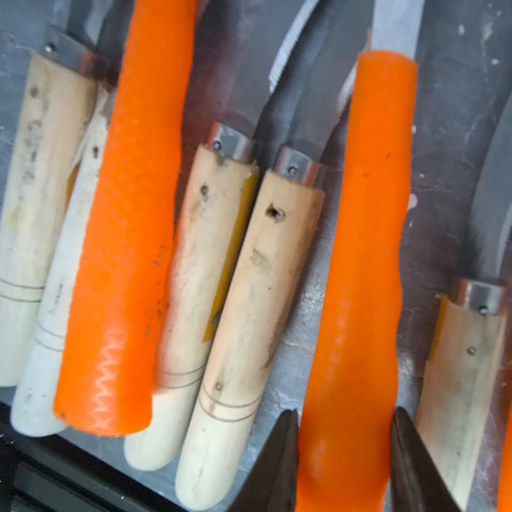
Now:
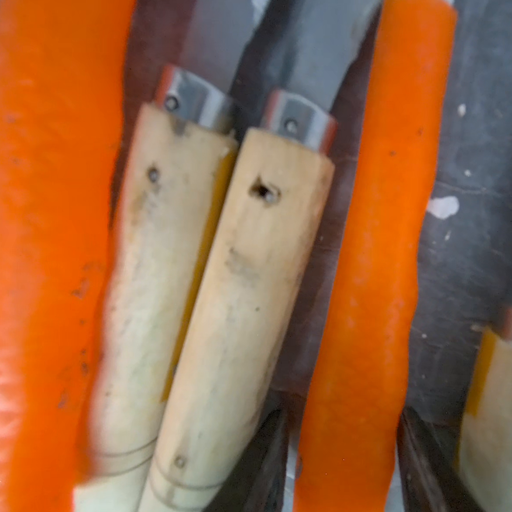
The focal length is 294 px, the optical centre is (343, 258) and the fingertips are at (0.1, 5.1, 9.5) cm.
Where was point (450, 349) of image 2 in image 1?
[419, 313]
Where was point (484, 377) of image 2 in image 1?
[439, 332]
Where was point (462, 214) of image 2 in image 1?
[420, 207]
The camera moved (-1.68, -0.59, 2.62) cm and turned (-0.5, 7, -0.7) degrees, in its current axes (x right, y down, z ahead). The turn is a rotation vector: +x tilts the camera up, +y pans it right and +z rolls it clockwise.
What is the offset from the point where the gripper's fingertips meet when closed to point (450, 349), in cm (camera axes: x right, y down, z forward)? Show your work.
In image 1: (419, 313)
Lens distortion: small
Corrected for the turn = (419, 313) rotated by (0.5, -7, 0.7) degrees = (381, 310)
Disparity in x = 381 - 450 = -69 px
Pixels from centre = 381 - 343 = 38 px
Depth = (focal length · move right - pixels from centre · move ahead) / disparity = (294 · (-1.68) - 38 · 2.62) / (-69) = (-493.92 - 99.56) / (-69) = -593.48 / (-69) = 8.6 cm
Right of the camera ≈ 3.1 cm
Down from the camera ≈ 2.5 cm
From the fingertips = (right, down, depth) - fingertips = (3.1, 2.5, 8.6) - (0.1, 5.1, 9.5) = (3.0, -2.6, -0.9) cm
Would closing now pinch that exact spot? no
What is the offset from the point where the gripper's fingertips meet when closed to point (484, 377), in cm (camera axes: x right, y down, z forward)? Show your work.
In image 1: (439, 332)
Lens distortion: small
Corrected for the turn = (439, 332) rotated by (0.5, -7, 0.7) degrees = (400, 328)
Disparity in x = 400 - 484 = -84 px
Pixels from centre = 400 - 343 = 57 px
Depth = (focal length · move right - pixels from centre · move ahead) / disparity = (294 · (-1.68) - 57 · 2.62) / (-84) = (-493.92 - 149.34) / (-84) = -643.26 / (-84) = 7.7 cm
Right of the camera ≈ 3.7 cm
Down from the camera ≈ 2.9 cm
From the fingertips = (right, down, depth) - fingertips = (3.7, 2.9, 7.7) - (0.1, 5.1, 9.5) = (3.6, -2.2, -1.8) cm
Would closing now pinch that exact spot? no
